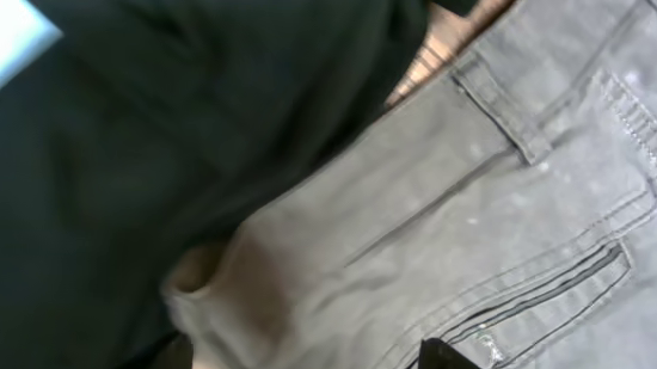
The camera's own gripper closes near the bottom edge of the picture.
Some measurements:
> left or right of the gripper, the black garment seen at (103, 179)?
Left
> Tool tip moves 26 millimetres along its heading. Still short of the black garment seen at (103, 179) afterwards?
Yep
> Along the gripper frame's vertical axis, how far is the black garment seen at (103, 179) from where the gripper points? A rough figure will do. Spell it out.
Up: twenty-three millimetres
